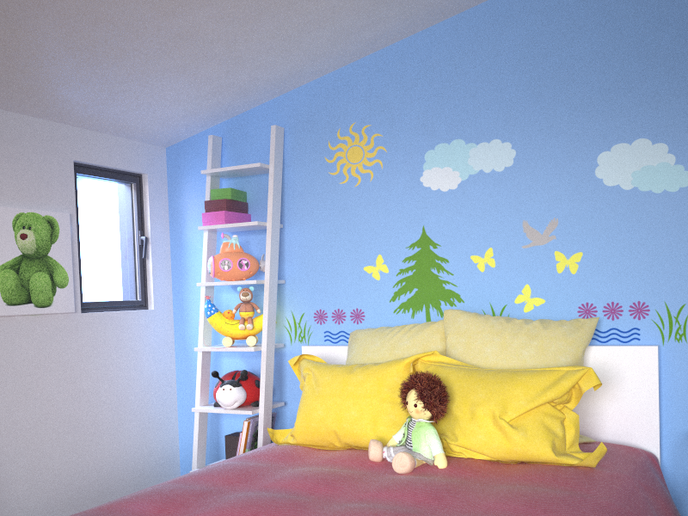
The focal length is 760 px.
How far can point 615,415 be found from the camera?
2931mm

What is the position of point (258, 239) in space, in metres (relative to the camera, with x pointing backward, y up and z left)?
(-3.78, 0.09, 0.42)

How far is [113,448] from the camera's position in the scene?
3.54 meters

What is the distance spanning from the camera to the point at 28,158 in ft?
10.6

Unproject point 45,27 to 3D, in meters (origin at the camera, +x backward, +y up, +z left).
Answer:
(-2.62, 0.77, 1.01)

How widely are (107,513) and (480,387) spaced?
1.26 m

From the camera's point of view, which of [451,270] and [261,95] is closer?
[451,270]

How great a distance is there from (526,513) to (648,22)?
2014 millimetres

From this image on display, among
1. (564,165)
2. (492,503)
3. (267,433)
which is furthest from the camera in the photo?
(267,433)

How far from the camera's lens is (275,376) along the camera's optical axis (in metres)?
3.72

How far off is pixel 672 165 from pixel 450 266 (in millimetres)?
950

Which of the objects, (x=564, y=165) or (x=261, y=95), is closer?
(x=564, y=165)

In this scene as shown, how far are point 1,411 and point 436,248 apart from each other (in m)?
1.94

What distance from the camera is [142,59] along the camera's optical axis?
9.93ft

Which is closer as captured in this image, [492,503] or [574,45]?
[492,503]

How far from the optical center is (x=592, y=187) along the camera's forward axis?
3.08 meters

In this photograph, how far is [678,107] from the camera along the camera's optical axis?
9.70 feet

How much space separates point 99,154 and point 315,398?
1.63 m

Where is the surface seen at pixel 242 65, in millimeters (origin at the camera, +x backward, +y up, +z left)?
(-3311, 811, 430)

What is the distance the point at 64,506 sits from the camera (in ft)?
10.7

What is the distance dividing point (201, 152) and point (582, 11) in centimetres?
191

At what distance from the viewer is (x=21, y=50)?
8.94 ft

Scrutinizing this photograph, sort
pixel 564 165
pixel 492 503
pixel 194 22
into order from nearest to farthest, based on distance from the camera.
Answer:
pixel 492 503 → pixel 194 22 → pixel 564 165
